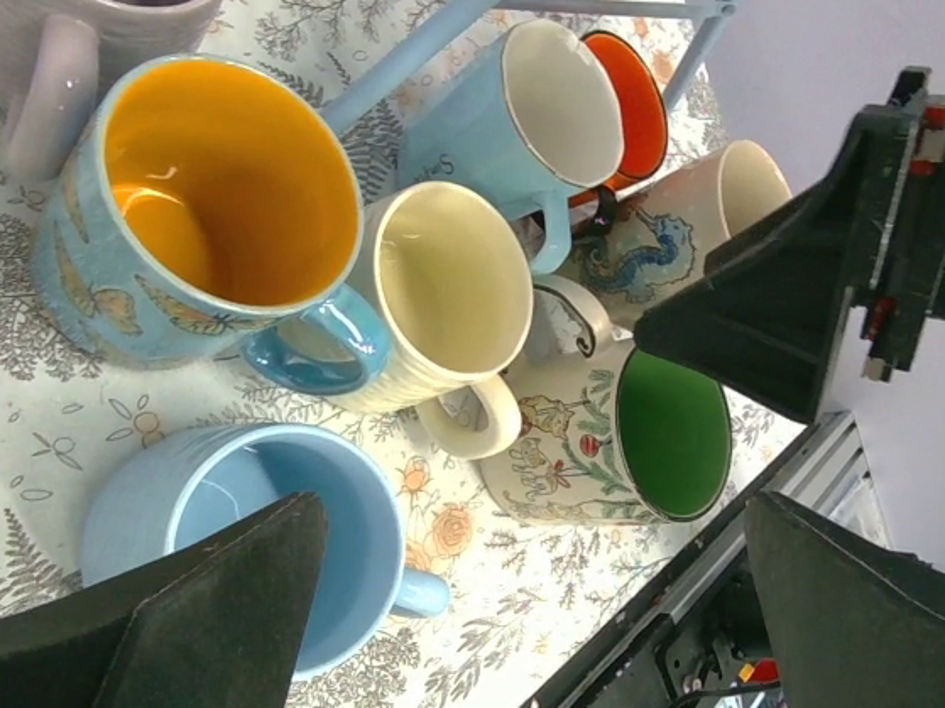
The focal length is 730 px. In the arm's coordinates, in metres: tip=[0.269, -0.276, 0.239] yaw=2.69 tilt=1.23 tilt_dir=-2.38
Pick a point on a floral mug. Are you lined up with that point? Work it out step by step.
Floral mug: at (617, 457)
Going straight down, the gripper lands at: (172, 531)
Gap right in the image ≈ 0.164 m
Gap up in the image ≈ 0.037 m
Image right, in the arm's axes = (cos(yaw), sin(yaw)) = (cos(2.69), sin(2.69)) = (-0.900, 0.436)
Image up, in the arm's axes = (-sin(yaw), cos(yaw)) = (-0.436, -0.900)
Move = gap right · image right + gap up · image up = 0.164 · (-0.900, 0.436) + 0.037 · (-0.436, -0.900) = (-0.164, 0.038) m
New position = tip + move = (0.269, -0.276) + (-0.164, 0.038) = (0.105, -0.238) m
Length of the move = √((-0.164)² + 0.038²) = 0.168 m
Lined up (within 0.02 m)? 0.168 ≥ 0.02, so no
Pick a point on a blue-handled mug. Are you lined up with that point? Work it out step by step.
Blue-handled mug: at (200, 225)
Going straight down, the gripper lands at: (172, 531)
Gap right in the image ≈ -0.008 m (measured in the arm's xy plane; from this camera angle, the point appears right of the landing spot)
Gap up in the image ≈ 0.133 m
Image right, in the arm's axes = (cos(yaw), sin(yaw)) = (cos(2.69), sin(2.69)) = (-0.900, 0.436)
Image up, in the arm's axes = (-sin(yaw), cos(yaw)) = (-0.436, -0.900)
Move = gap right · image right + gap up · image up = -0.008 · (-0.900, 0.436) + 0.133 · (-0.436, -0.900) = (-0.051, -0.123) m
New position = tip + move = (0.269, -0.276) + (-0.051, -0.123) = (0.218, -0.399) m
Length of the move = √((-0.051)² + (-0.123)²) = 0.133 m
Lined up (within 0.02 m)? 0.133 ≥ 0.02, so no
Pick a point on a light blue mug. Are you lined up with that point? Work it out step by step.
Light blue mug: at (518, 137)
Going straight down, the gripper lands at: (172, 531)
Gap right in the image ≈ 0.092 m
Gap up in the image ≈ 0.176 m
Image right, in the arm's axes = (cos(yaw), sin(yaw)) = (cos(2.69), sin(2.69)) = (-0.900, 0.436)
Image up, in the arm's axes = (-sin(yaw), cos(yaw)) = (-0.436, -0.900)
Move = gap right · image right + gap up · image up = 0.092 · (-0.900, 0.436) + 0.176 · (-0.436, -0.900) = (-0.160, -0.118) m
New position = tip + move = (0.269, -0.276) + (-0.160, -0.118) = (0.109, -0.394) m
Length of the move = √((-0.160)² + (-0.118)²) = 0.199 m
Lined up (within 0.02 m)? 0.199 ≥ 0.02, so no
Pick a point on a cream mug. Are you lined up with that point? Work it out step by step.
Cream mug: at (638, 262)
Going straight down, the gripper lands at: (172, 531)
Gap right in the image ≈ 0.219 m
Gap up in the image ≈ 0.163 m
Image right, in the arm's axes = (cos(yaw), sin(yaw)) = (cos(2.69), sin(2.69)) = (-0.900, 0.436)
Image up, in the arm's axes = (-sin(yaw), cos(yaw)) = (-0.436, -0.900)
Move = gap right · image right + gap up · image up = 0.219 · (-0.900, 0.436) + 0.163 · (-0.436, -0.900) = (-0.268, -0.051) m
New position = tip + move = (0.269, -0.276) + (-0.268, -0.051) = (0.001, -0.327) m
Length of the move = √((-0.268)² + (-0.051)²) = 0.273 m
Lined up (within 0.02 m)? 0.273 ≥ 0.02, so no
